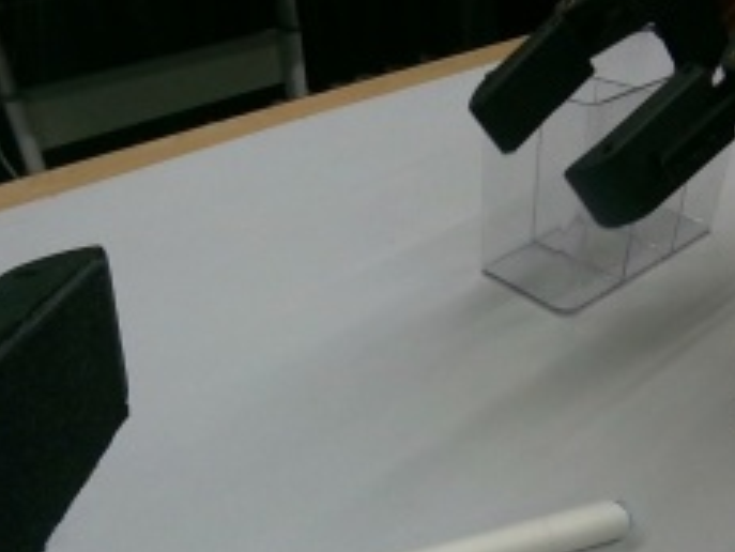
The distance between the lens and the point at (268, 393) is 0.299 m.
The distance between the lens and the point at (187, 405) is 0.296 m.
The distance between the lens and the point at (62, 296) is 0.083 m.
